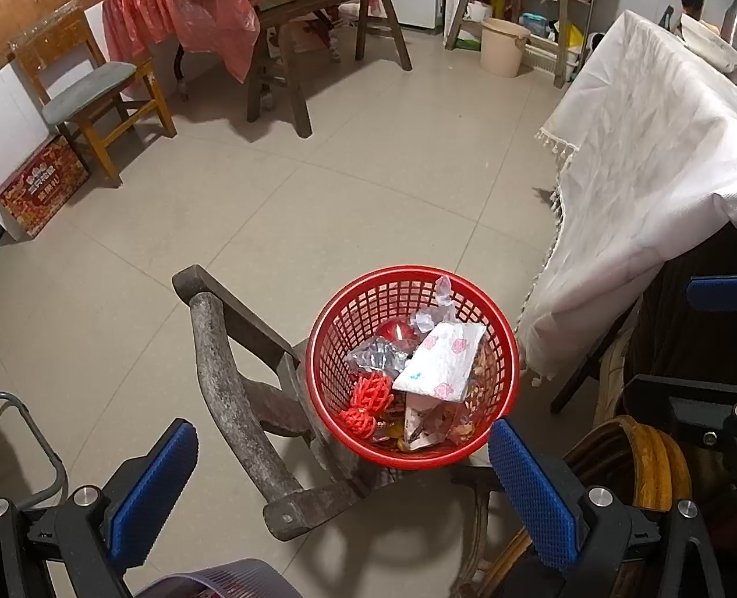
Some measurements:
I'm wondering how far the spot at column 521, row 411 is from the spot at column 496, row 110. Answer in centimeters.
127.9 cm
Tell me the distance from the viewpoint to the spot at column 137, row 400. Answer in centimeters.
71.7 cm
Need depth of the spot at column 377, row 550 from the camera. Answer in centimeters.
57.4 cm
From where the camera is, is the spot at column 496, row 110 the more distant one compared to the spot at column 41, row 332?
yes
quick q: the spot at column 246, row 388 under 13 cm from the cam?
no
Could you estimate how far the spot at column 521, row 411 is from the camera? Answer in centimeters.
72.9 cm
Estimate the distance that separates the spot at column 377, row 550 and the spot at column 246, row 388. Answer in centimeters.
52.4 cm
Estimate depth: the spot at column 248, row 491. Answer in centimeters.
62.8 cm
